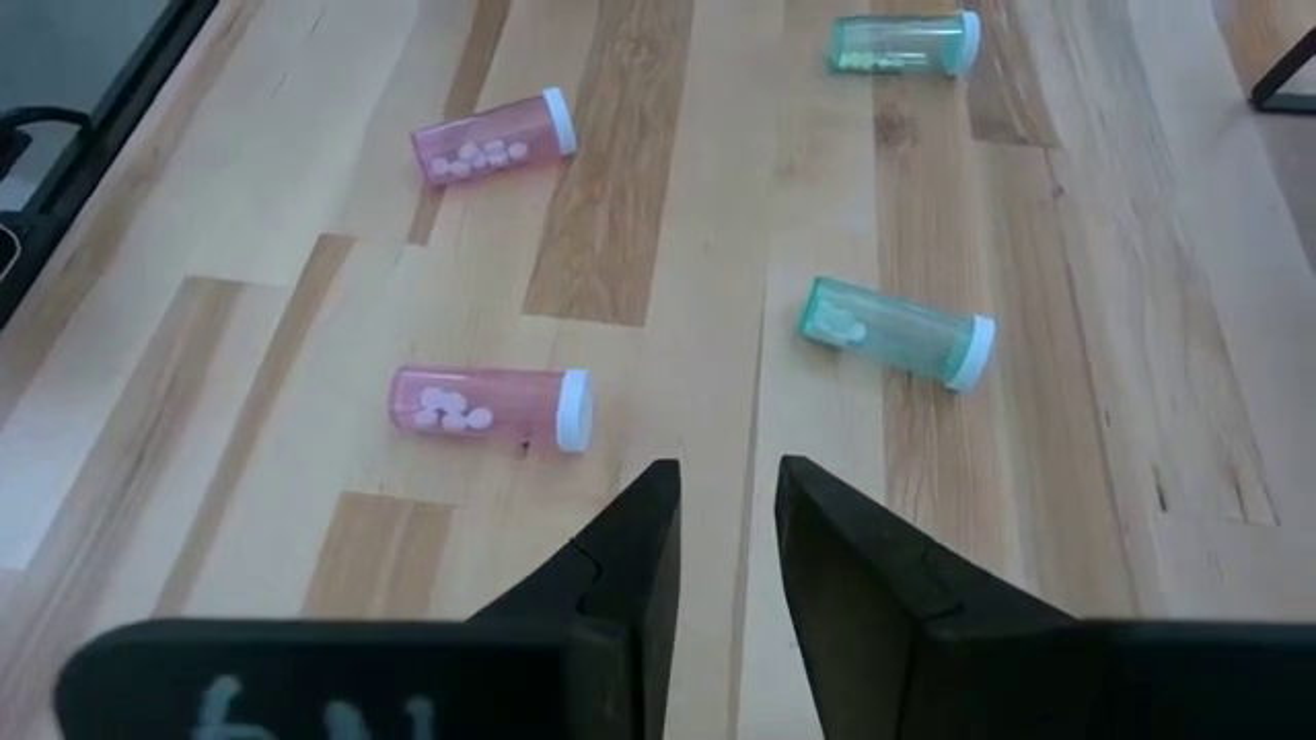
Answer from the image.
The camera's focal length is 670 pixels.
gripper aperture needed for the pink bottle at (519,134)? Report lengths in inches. Roughly 0.9 in.
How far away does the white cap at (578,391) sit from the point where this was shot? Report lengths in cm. About 21.1 cm from the camera.
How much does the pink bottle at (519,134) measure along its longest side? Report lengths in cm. I make the pink bottle at (519,134) about 6.3 cm.
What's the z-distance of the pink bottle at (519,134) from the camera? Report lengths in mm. The depth is 269 mm.
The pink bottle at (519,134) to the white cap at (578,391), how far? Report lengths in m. Close to 0.122 m.
